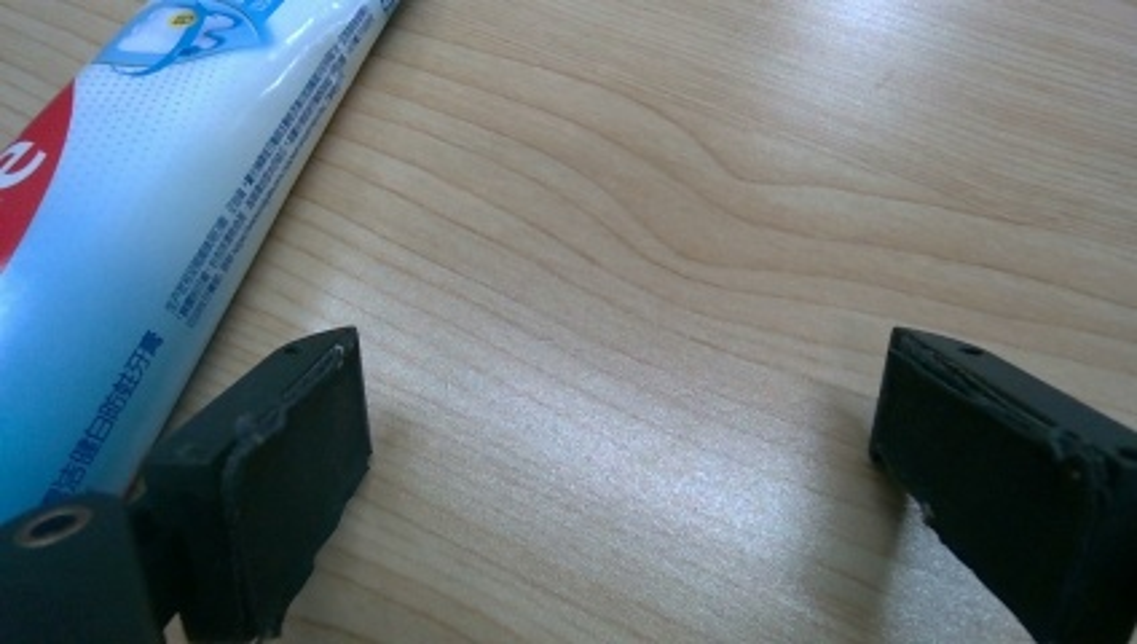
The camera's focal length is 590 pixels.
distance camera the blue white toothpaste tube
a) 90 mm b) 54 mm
a)
